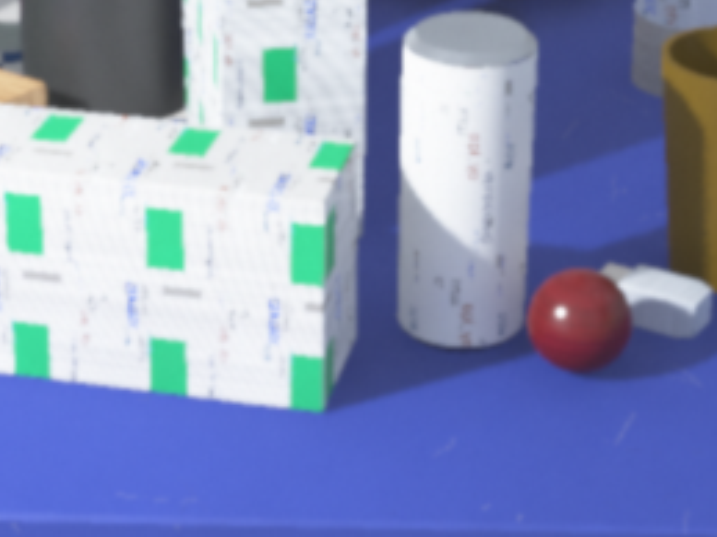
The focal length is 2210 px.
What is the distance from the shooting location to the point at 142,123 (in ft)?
2.955

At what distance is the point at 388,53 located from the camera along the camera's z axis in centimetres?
122.1

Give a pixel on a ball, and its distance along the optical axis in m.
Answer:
(579, 319), 0.884 m

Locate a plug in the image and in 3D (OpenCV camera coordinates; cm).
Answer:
(663, 300), at (12.8, 1.3, 93.2)

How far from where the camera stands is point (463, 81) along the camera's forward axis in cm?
86.4

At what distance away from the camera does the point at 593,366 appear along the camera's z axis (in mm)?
895
